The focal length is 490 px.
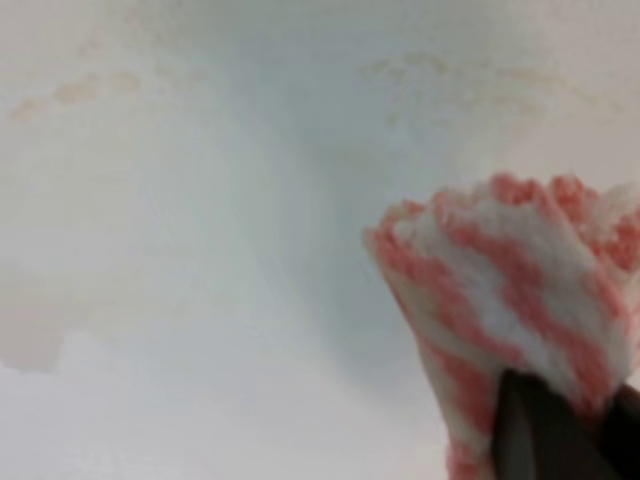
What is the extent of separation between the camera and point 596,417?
82 mm

